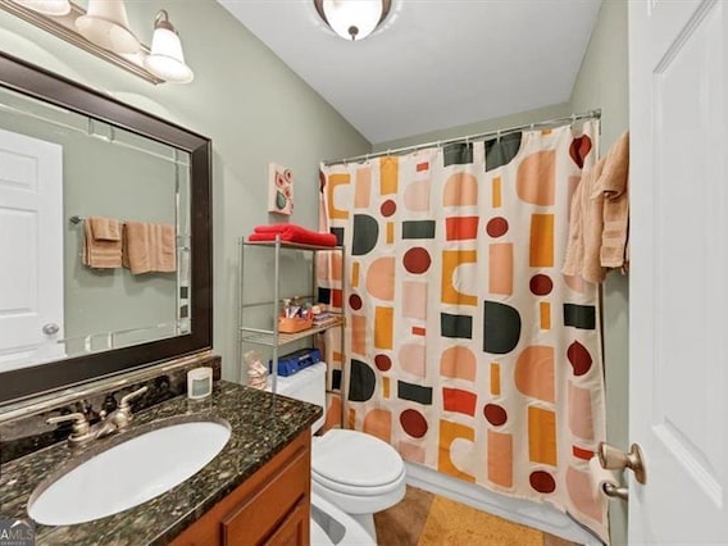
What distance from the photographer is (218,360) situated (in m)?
1.24

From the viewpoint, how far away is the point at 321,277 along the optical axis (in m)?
2.01

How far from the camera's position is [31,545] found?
1.70ft

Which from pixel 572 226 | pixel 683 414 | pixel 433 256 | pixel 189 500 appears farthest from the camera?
pixel 433 256

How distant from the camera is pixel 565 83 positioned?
1798 millimetres

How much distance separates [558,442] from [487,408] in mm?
335

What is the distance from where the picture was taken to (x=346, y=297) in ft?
6.43

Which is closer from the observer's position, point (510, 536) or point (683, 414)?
point (683, 414)

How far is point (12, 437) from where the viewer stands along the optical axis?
2.42ft

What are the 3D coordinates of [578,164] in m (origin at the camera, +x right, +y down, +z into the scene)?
(0.99, -0.50, 1.41)

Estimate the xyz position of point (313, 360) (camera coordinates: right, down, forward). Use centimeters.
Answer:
(-29, 51, 176)

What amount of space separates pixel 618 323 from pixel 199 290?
1.64 meters

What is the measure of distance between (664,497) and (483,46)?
1.81 m

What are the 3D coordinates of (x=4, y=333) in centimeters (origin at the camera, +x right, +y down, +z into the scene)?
(-90, 15, 77)

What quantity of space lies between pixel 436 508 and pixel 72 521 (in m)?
1.59

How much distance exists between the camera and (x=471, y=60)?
1.61 m

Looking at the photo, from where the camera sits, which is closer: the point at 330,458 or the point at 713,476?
the point at 713,476

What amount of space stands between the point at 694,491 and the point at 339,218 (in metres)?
1.81

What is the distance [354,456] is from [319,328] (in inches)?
25.2

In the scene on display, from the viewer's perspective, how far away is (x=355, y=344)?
1.95 meters

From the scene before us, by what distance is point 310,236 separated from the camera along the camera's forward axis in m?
1.51

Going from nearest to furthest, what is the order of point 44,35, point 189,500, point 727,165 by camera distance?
1. point 727,165
2. point 189,500
3. point 44,35

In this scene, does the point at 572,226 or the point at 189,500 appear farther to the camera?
the point at 572,226
